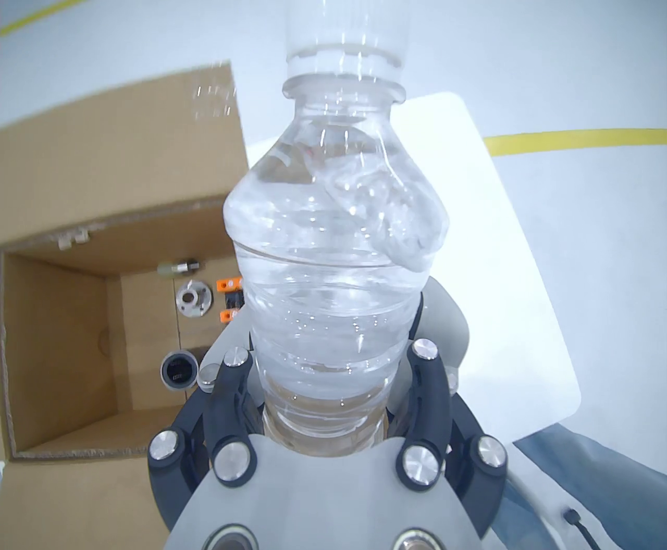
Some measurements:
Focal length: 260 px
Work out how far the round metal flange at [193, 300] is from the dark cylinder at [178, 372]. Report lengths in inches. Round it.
4 in
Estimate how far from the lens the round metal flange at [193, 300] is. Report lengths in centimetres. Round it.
40 cm
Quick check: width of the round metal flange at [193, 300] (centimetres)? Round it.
6 cm
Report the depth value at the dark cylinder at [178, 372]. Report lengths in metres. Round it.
0.35 m
